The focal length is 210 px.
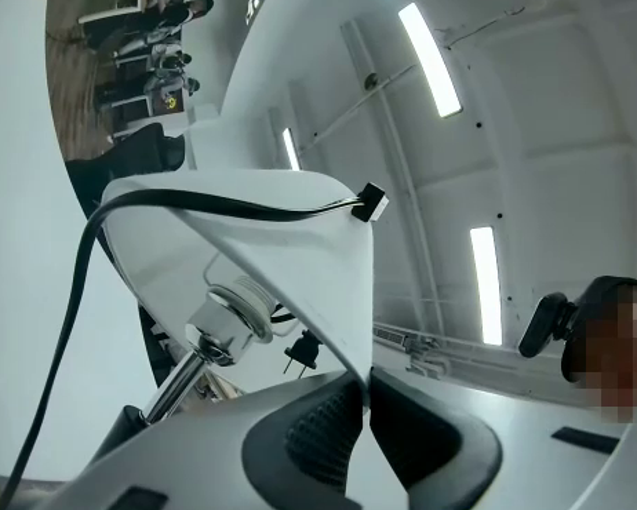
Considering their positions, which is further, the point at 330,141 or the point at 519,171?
the point at 330,141

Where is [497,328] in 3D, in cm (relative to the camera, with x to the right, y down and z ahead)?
(166.8, 70.9, 145.6)

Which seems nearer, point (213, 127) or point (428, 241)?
point (428, 241)

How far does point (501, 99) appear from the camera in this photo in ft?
4.58

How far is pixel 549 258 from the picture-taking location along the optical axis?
1.44m

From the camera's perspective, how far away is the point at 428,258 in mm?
2528

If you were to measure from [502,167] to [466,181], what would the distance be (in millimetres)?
455

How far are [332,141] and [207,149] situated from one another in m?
2.56

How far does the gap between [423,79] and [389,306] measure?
11.729 feet

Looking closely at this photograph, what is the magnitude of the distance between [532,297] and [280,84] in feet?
18.10

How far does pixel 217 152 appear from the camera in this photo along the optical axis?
4040mm

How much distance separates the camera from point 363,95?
2.67m

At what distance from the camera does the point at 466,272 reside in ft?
7.63

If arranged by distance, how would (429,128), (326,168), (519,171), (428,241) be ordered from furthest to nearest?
(326,168) > (428,241) > (429,128) > (519,171)

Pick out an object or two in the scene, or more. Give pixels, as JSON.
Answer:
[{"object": "bulb socket", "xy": [225, 312]}]

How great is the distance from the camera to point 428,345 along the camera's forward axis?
2756 millimetres

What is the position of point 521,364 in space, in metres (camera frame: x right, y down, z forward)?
(2.529, 1.424, 1.669)

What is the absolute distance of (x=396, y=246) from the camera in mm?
3038
